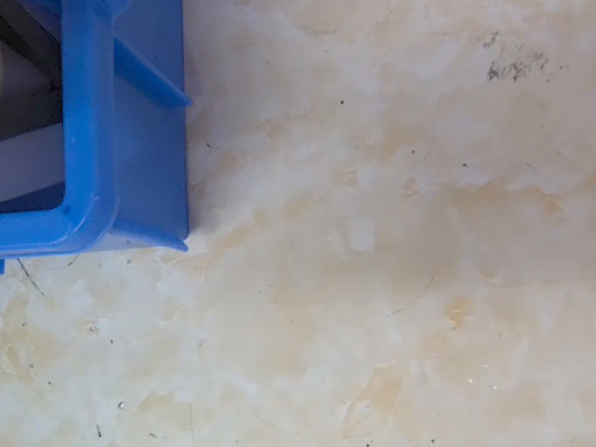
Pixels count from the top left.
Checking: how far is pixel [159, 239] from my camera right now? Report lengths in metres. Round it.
roughly 0.27 m
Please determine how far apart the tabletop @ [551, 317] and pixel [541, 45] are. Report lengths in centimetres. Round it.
roughly 12 cm
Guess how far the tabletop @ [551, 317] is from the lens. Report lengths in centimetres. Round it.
roughly 25 cm
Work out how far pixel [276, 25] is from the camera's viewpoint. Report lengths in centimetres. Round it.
roughly 31 cm
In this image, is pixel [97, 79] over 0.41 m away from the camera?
no
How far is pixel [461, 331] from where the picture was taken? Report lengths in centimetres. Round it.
roughly 26 cm
